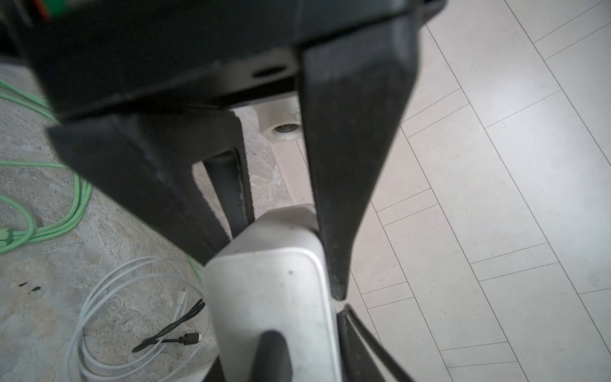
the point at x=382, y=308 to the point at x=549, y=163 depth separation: 14.7 cm
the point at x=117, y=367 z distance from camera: 19.0 cm
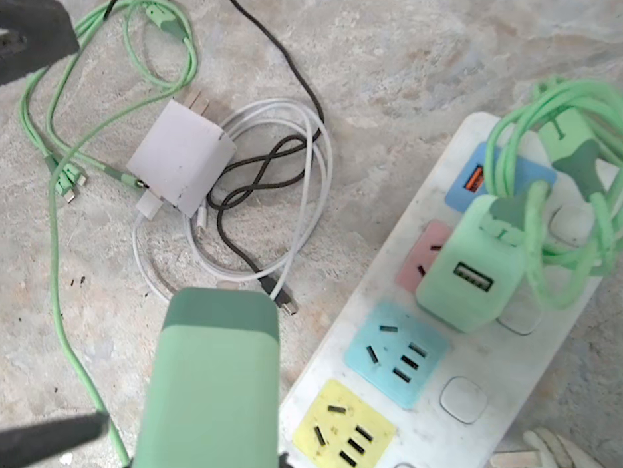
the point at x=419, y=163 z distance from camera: 26.8 cm
